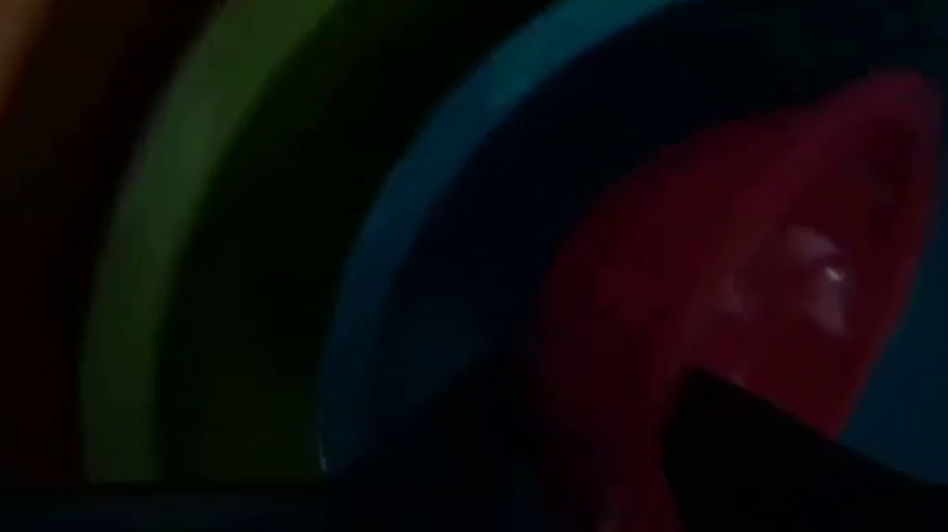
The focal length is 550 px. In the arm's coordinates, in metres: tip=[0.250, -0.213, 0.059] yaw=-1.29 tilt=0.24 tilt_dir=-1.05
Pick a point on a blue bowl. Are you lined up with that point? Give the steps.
Blue bowl: at (397, 242)
Going straight down, the gripper lands at: (595, 374)
Error right in the picture ≈ -0.035 m
Error up in the picture ≈ 0.033 m
Picture right, in the arm's axes = (cos(yaw), sin(yaw)) = (cos(-1.29), sin(-1.29)) = (0.277, -0.961)
Picture up, in the arm's axes = (-sin(yaw), cos(yaw)) = (0.961, 0.277)
Move = error right * picture right + error up * picture up = -0.035 * (0.277, -0.961) + 0.033 * (0.961, 0.277) = (0.022, 0.043) m
New position = tip + move = (0.250, -0.213) + (0.022, 0.043) = (0.272, -0.170) m
Length of the move = sqrt(0.022^2 + 0.043^2) = 0.048 m
Lined up (within 0.02 m)? 0.048 >= 0.02, so no
